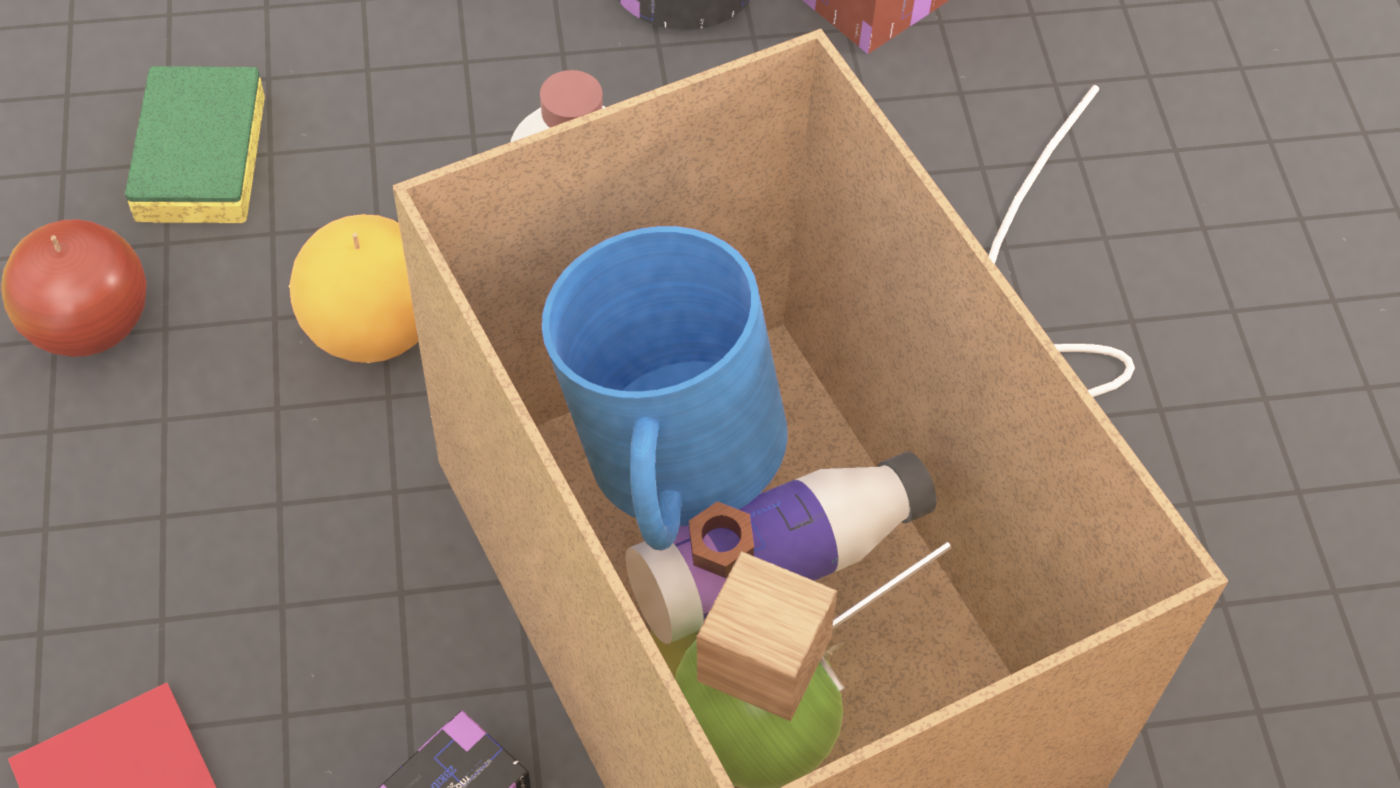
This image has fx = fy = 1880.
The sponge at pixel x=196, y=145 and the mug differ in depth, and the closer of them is the mug.
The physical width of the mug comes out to 0.09 meters.
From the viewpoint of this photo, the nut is 0.79 meters away.
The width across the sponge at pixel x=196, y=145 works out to 0.07 meters.
